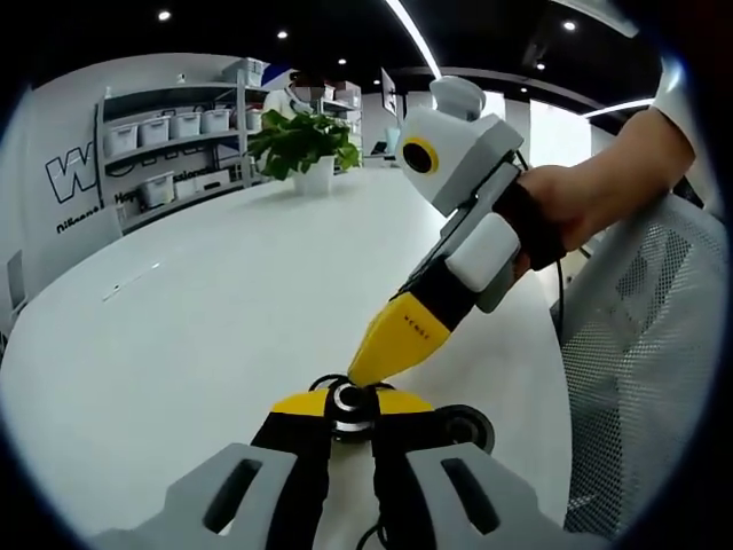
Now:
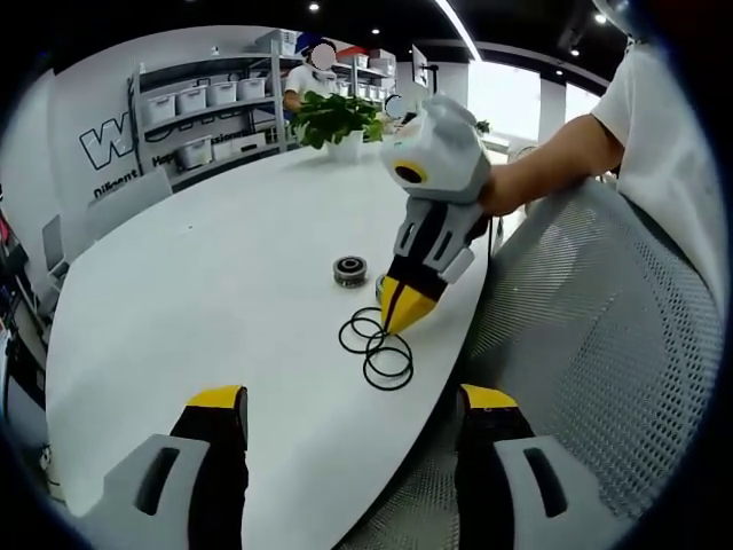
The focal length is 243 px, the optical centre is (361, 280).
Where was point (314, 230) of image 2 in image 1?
[274, 300]
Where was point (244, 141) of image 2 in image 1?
[207, 179]
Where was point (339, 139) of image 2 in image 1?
[307, 166]
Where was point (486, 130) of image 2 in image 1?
hidden
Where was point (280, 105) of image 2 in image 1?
[244, 139]
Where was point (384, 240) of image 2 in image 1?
hidden
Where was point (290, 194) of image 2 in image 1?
[244, 237]
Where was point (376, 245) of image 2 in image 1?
hidden
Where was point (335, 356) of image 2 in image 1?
out of view
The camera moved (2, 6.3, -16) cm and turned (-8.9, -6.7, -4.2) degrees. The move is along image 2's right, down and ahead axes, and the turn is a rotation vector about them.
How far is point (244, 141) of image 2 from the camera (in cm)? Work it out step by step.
Match in image 1: (207, 179)
Lens distortion: too large to triangulate
Depth by eye ≈ 202.5 cm
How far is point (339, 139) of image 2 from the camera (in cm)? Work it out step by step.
Match in image 1: (307, 166)
Lens distortion: too large to triangulate
Depth by eye ≈ 78.5 cm
